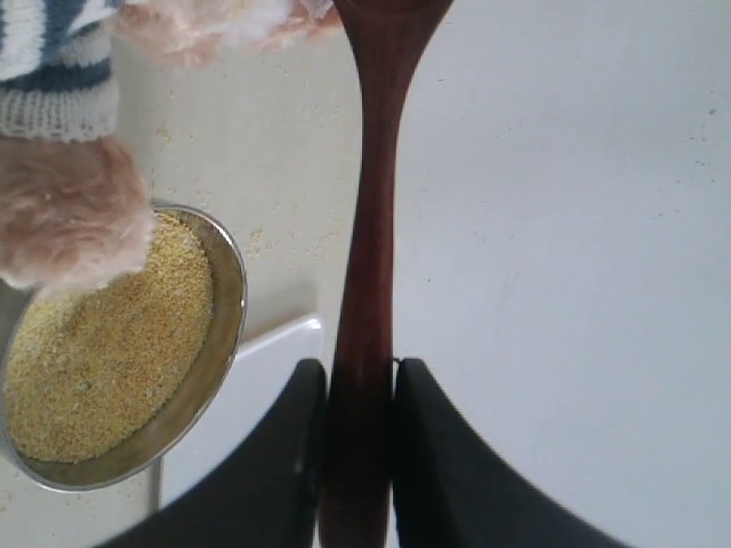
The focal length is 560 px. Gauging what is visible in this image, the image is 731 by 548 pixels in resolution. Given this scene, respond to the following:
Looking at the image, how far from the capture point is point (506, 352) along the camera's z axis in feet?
1.93

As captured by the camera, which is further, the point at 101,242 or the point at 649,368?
the point at 649,368

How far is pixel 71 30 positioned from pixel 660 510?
60.8 centimetres

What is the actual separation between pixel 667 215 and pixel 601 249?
61mm

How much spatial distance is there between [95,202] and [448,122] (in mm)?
459

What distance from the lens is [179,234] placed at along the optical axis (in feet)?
0.98

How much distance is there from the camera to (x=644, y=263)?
1.639 ft

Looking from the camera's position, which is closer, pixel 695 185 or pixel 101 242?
pixel 101 242

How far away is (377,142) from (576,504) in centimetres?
58.1

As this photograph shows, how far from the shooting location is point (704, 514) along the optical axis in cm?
51.4

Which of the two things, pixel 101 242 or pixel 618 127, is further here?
pixel 618 127

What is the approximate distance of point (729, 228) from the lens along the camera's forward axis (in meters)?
0.46

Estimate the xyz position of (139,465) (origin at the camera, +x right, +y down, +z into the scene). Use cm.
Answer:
(-11.4, 10.9, 28.9)

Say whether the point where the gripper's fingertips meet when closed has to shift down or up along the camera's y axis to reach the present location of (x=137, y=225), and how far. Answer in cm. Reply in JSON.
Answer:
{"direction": "up", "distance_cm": 3.9}

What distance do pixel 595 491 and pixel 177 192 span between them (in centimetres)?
49.2

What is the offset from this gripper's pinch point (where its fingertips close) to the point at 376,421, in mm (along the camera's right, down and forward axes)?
(3, -1, -20)

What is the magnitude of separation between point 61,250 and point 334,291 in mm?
423

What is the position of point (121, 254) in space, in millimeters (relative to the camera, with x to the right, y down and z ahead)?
(-71, 1, 166)

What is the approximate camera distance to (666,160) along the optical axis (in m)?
0.47

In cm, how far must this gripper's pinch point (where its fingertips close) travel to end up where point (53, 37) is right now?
10.9

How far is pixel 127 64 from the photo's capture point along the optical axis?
29.9cm

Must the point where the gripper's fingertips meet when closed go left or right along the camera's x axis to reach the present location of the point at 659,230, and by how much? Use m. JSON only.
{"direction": "right", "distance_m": 0.255}

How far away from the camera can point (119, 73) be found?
296 millimetres

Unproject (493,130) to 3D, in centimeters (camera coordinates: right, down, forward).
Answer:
(12.7, -11.6, 54.7)

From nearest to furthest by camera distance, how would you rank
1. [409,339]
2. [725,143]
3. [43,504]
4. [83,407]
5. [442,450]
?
[442,450] → [83,407] → [43,504] → [725,143] → [409,339]

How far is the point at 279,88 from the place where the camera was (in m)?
0.42

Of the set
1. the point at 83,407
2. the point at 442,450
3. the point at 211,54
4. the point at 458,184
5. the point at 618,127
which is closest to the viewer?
the point at 442,450
